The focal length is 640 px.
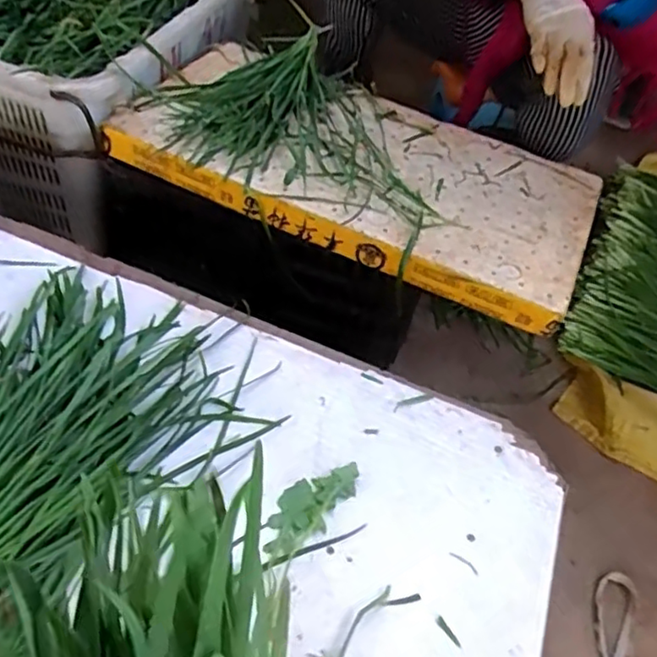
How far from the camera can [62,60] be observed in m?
0.907

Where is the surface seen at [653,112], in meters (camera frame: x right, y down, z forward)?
(0.568, -0.379, 1.127)

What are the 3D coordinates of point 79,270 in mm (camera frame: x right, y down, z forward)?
(-258, -61, 667)

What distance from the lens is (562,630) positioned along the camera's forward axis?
2.559 ft

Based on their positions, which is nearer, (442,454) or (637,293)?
(442,454)

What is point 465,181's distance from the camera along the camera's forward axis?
87.6 centimetres

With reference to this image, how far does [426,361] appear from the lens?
1.040 m

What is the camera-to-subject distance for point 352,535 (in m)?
0.536

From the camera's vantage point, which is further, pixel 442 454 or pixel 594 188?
pixel 594 188

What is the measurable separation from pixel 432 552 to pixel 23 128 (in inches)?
29.27

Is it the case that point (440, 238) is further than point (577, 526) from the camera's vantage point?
No

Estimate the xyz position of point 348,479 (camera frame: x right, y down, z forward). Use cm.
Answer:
(1.8, 13.3, 56.6)

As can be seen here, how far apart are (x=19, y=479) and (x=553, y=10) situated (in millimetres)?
798

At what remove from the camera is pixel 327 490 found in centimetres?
55.0

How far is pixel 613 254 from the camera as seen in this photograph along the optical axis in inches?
44.52

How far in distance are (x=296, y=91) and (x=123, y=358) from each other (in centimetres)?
50.5

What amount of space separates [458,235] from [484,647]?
47.1 cm

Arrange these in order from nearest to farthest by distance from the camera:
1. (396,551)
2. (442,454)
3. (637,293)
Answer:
(396,551), (442,454), (637,293)

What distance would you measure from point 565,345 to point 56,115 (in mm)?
841

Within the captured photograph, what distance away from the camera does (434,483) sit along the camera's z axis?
0.583 m

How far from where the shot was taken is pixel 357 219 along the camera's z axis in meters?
0.786

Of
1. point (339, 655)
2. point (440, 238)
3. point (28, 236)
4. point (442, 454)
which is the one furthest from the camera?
point (440, 238)

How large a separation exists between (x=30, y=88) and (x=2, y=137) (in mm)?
97
